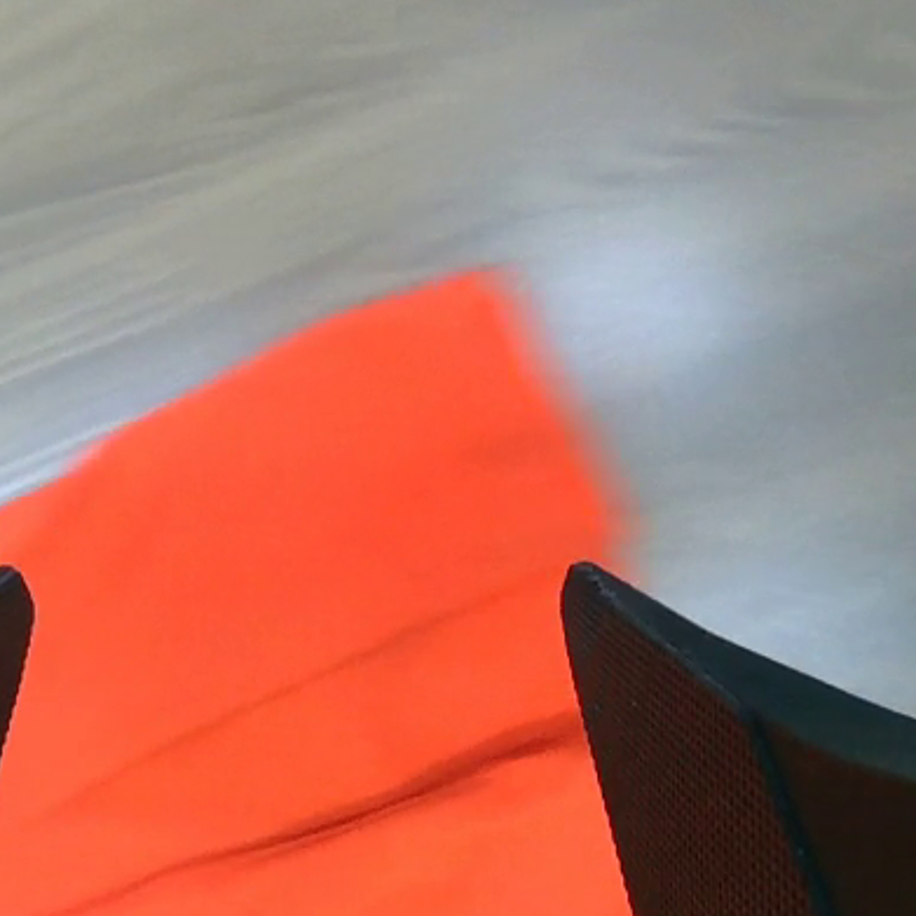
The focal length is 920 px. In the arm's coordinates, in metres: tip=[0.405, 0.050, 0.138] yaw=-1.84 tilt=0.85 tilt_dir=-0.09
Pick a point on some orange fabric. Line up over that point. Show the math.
Orange fabric: at (298, 793)
Where the gripper would land: (391, 515)
Error right in the picture ~ -0.029 m
Error up in the picture ~ -0.086 m
Picture right, in the arm's axes = (cos(yaw), sin(yaw)) = (cos(-1.84), sin(-1.84)) = (-0.266, -0.964)
Picture up, in the arm's axes = (-sin(yaw), cos(yaw)) = (0.964, -0.266)
Move = error right * picture right + error up * picture up = -0.029 * (-0.266, -0.964) + (-0.086) * (0.964, -0.266) = (-0.075, 0.051) m
Target = tip + move = (0.405, 0.050) + (-0.075, 0.051) = (0.330, 0.101) m
Length of the move = sqrt((-0.075)**2 + 0.051**2) = 0.091 m
Lined up to begin with (within 0.02 m)? 0.091 >= 0.02, so no
